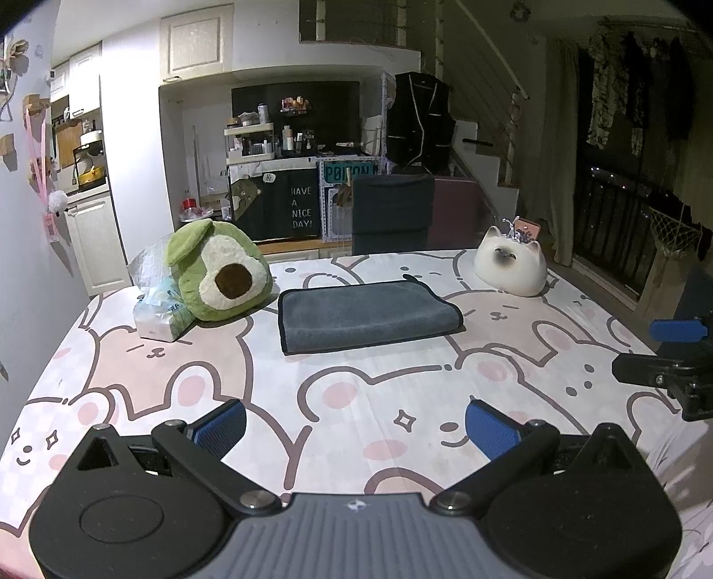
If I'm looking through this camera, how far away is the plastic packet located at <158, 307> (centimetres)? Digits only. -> 49.2
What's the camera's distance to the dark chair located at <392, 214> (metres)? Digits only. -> 1.395
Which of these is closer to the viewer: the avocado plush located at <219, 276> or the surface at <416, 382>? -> surface at <416, 382>
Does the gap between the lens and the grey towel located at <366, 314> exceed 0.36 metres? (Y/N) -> Y
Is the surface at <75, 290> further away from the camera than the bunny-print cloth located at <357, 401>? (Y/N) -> Y
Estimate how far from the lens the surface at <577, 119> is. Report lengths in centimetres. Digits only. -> 207.8
